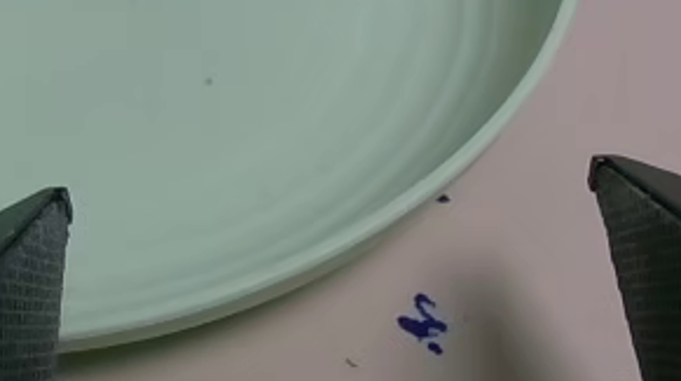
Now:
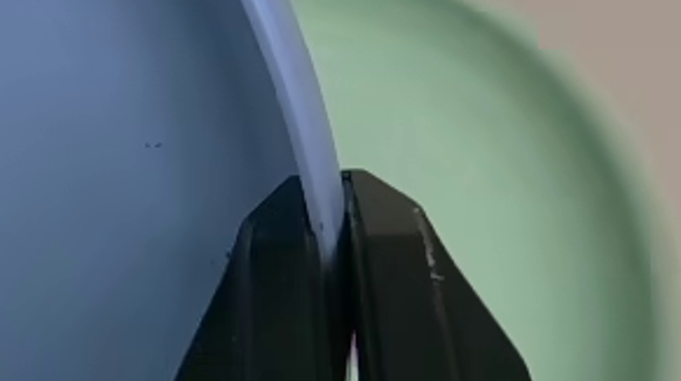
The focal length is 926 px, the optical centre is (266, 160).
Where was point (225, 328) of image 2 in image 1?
on the gripper
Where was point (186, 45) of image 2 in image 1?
out of view
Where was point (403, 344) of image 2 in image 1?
on the gripper
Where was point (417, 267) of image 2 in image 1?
on the gripper
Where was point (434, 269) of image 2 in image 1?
on the gripper
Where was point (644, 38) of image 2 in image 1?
out of view
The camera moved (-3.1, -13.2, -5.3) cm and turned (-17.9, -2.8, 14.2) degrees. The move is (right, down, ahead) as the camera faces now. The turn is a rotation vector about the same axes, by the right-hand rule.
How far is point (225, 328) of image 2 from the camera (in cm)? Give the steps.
Same point in image 1: it moves with the camera, so can't triangulate
Depth ≈ 9.8 cm
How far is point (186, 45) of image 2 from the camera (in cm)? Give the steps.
Same point in image 1: out of view, so can't triangulate
Depth ≈ 13.8 cm
